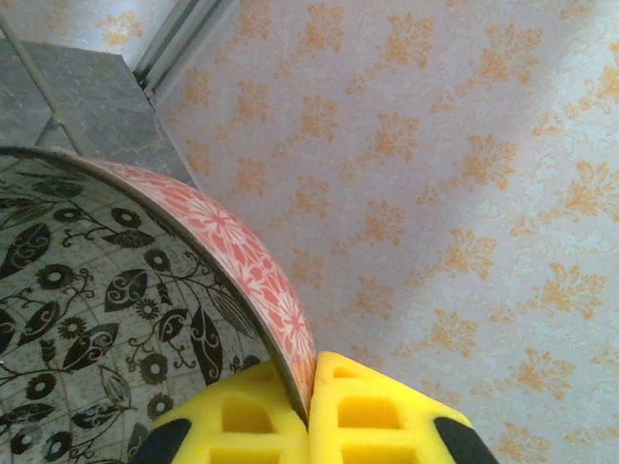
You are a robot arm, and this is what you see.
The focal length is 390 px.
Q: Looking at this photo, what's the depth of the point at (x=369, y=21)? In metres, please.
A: Around 0.393 metres.
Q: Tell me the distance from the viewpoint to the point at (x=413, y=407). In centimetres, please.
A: Its depth is about 6.7 centimetres.
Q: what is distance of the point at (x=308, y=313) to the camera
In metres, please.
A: 0.520 metres or so.
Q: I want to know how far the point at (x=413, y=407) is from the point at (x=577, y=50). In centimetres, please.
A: It's about 37.0 centimetres.
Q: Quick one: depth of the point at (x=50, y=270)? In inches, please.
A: Maybe 5.1 inches.
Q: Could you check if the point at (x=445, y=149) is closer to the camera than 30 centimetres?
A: no
